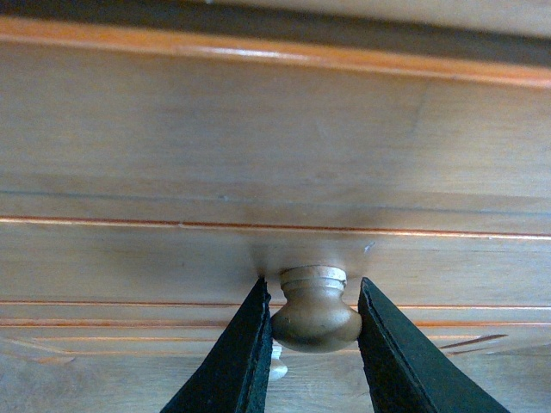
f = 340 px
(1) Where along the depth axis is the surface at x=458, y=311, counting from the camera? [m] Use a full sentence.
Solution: The surface at x=458, y=311 has a depth from the camera of 0.13 m.
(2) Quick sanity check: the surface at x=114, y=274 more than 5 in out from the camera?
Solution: nope
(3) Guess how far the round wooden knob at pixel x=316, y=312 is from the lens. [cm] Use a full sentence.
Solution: The estimated depth of the round wooden knob at pixel x=316, y=312 from the camera is 8 cm.
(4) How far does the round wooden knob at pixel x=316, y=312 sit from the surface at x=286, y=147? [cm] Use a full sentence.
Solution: The estimated distance from the round wooden knob at pixel x=316, y=312 to the surface at x=286, y=147 is 5 cm.
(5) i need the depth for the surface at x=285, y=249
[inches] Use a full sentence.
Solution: From the viewpoint of this photo, the surface at x=285, y=249 is 3 in away.
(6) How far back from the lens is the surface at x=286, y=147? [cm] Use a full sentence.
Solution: From the viewpoint of this photo, the surface at x=286, y=147 is 5 cm away.
